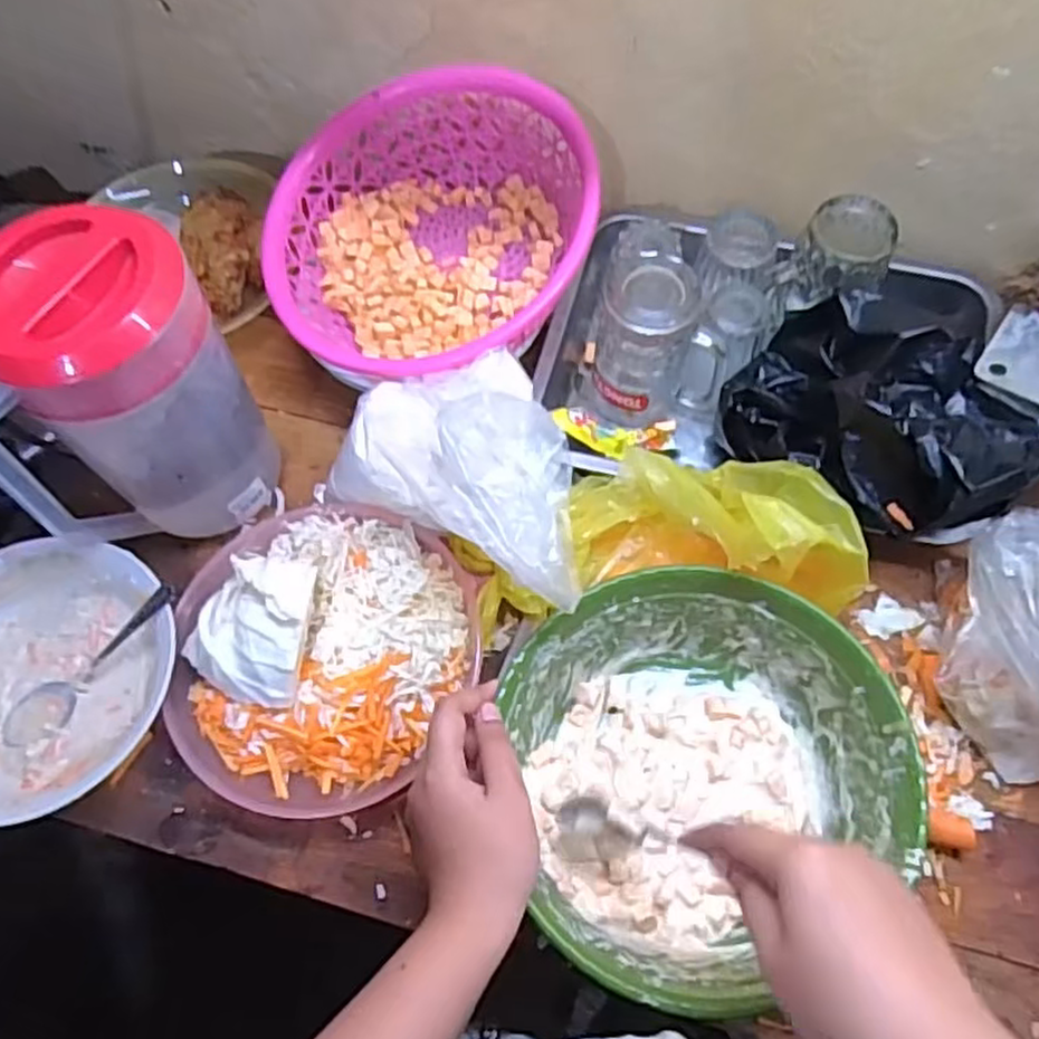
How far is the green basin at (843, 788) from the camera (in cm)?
49.9
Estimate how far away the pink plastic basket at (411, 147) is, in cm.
64.5
